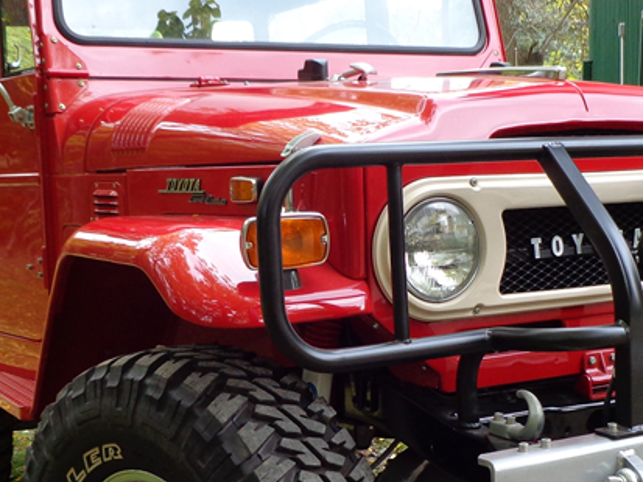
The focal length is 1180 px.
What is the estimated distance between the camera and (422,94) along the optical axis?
2.70 meters

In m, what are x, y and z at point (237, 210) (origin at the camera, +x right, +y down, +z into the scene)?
(-0.19, -0.07, 2.75)

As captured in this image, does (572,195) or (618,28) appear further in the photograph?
(618,28)

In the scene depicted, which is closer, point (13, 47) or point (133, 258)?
point (133, 258)

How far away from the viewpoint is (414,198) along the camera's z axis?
2452mm

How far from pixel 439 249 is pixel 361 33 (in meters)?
1.54

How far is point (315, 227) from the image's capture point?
2.48 meters

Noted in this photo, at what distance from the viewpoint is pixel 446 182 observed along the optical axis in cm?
248

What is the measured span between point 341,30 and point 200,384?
172 centimetres

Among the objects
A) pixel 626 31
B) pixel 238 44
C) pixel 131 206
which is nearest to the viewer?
pixel 131 206

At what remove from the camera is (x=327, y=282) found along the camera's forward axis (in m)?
2.48

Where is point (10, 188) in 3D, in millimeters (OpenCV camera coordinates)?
(-966, -159, 3704)

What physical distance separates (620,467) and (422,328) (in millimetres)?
511

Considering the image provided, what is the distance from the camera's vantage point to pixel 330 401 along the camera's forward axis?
293cm

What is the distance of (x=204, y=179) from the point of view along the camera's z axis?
2.84 m

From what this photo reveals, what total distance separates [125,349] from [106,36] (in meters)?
0.94

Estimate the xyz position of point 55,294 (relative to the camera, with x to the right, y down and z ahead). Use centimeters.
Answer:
(-67, 14, 299)

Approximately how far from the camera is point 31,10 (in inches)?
137

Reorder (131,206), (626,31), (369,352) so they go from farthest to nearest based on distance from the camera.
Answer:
(626,31) > (131,206) > (369,352)

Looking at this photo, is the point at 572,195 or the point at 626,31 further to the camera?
the point at 626,31

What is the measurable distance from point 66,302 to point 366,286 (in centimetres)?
96

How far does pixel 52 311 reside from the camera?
9.93 ft

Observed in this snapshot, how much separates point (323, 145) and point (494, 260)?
0.50 metres
